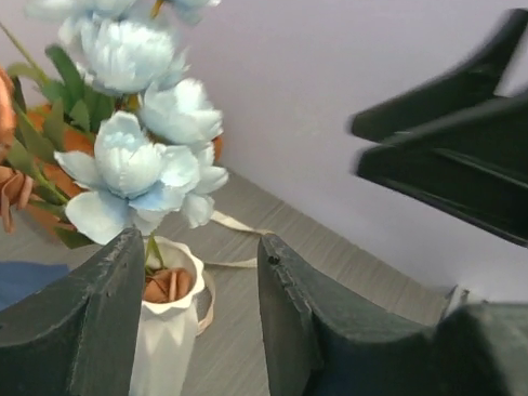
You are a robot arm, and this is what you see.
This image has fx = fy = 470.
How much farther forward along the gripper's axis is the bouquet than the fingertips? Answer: 9.3 cm
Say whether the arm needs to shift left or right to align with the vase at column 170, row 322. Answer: left
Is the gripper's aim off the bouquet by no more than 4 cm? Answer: no
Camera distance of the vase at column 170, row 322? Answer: 33.8 cm
